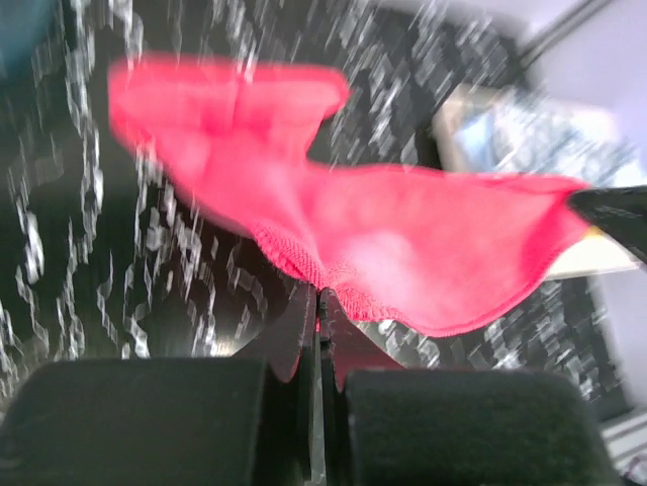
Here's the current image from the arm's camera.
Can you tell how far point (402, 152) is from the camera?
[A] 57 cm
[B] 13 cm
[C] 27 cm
A

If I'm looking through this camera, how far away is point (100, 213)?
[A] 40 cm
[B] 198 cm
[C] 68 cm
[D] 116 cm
A

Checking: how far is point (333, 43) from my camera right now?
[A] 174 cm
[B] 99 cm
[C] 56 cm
C

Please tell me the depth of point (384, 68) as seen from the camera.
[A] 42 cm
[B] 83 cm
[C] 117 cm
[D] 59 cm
D

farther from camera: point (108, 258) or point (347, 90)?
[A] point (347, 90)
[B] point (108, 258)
A

